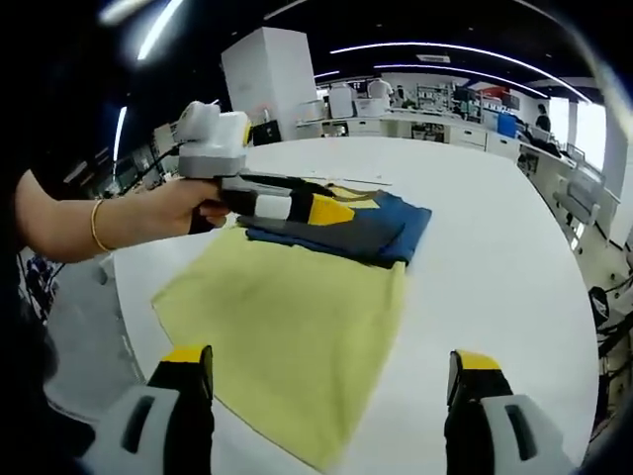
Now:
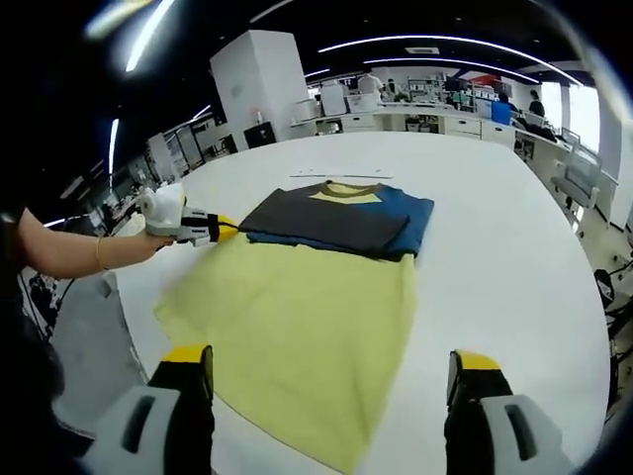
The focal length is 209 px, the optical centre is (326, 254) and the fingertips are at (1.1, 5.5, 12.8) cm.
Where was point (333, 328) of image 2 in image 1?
[321, 329]
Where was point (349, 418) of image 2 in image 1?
[329, 418]
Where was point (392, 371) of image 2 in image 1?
[374, 375]
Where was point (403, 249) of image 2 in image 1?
[395, 257]
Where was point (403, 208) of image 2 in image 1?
[399, 215]
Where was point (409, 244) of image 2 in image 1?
[402, 252]
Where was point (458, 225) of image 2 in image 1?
[453, 235]
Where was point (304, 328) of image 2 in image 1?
[293, 327]
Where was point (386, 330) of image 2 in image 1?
[372, 334]
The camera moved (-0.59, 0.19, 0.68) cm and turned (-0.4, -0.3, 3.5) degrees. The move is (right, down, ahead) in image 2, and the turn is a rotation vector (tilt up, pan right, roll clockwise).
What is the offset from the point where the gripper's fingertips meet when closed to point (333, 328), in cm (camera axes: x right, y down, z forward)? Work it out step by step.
Match in image 1: (321, 329)
Lens distortion: small
Corrected for the turn = (321, 329) rotated by (0.4, 0.3, -3.5) degrees = (327, 327)
Disparity in x = 327 − 333 = -6 px, too small to triangulate
Depth by eye ≈ 19.9 cm
Right of the camera ≈ 0.7 cm
Down from the camera ≈ 7.4 cm
Offset = (right, down, depth) − fingertips = (0.7, 7.4, 19.9) − (1.1, 5.5, 12.8) = (-0.4, 1.9, 7.1) cm
Between the fingers? no
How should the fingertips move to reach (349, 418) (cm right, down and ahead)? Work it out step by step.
Match in image 1: (329, 418)
Lens distortion: too large to triangulate
Depth by eye ≈ 12.8 cm
Right of the camera ≈ 1.8 cm
Down from the camera ≈ 13.1 cm
Offset = (right, down, depth) − fingertips = (1.8, 13.1, 12.8) − (1.1, 5.5, 12.8) = (0.7, 7.6, 0.0) cm
Between the fingers? no
